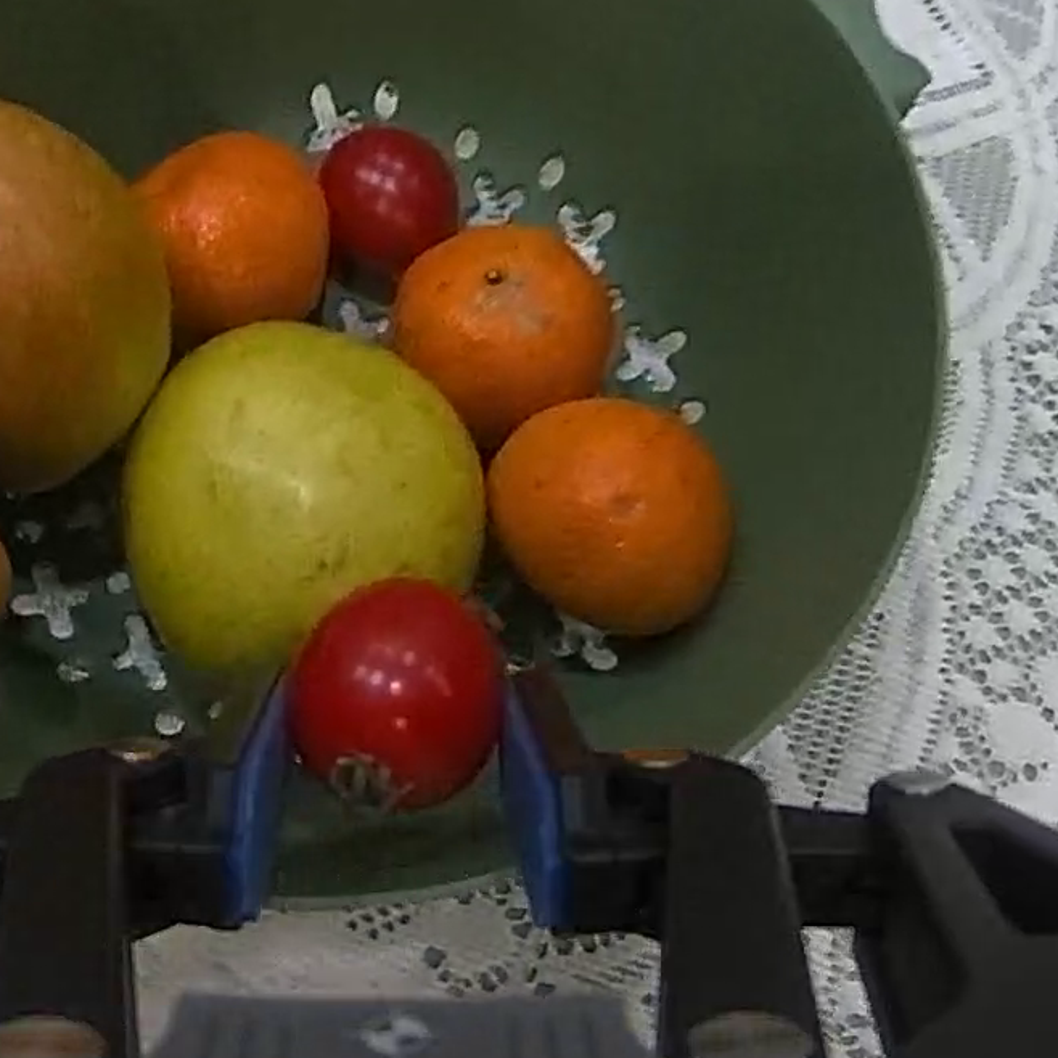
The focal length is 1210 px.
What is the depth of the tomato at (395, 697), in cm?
15.1
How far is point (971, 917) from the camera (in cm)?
6.7
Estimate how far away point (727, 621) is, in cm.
19.5
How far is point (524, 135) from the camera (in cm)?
26.7
